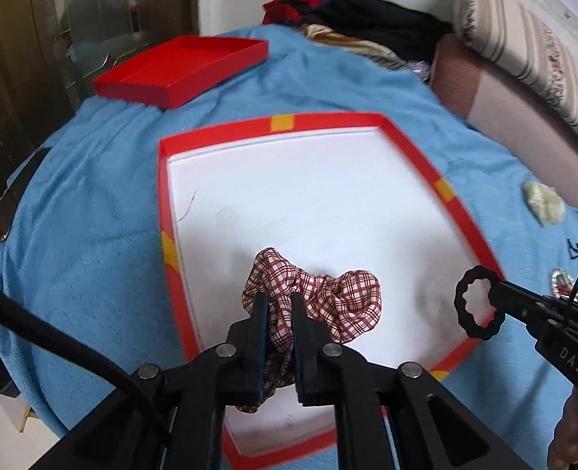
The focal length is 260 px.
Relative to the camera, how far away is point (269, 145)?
24.8 centimetres

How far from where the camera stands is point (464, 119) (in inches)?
17.52

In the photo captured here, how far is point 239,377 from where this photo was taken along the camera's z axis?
0.229 feet

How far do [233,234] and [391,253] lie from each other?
12.6cm

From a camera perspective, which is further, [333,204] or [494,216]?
[494,216]

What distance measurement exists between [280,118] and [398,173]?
0.138 m

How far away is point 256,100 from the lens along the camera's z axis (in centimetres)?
31.0

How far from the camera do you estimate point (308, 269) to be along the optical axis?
17.9 cm

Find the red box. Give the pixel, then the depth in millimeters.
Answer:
[414,152], 254 millimeters

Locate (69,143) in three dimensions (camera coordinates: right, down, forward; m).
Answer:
(-0.265, -0.111, 0.207)

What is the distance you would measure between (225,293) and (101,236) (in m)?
0.120

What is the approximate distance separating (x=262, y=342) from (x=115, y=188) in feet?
0.681

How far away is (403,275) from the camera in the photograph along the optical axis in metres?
0.186

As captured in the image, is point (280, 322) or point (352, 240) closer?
point (280, 322)

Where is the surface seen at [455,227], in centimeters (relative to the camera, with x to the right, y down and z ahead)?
(17.3, -0.8, 22.4)

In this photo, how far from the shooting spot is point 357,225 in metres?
0.206

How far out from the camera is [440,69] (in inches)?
16.91

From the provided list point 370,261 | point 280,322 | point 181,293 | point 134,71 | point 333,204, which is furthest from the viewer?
point 134,71

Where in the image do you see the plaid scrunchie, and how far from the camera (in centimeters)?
(315, 301), 13.1 centimeters
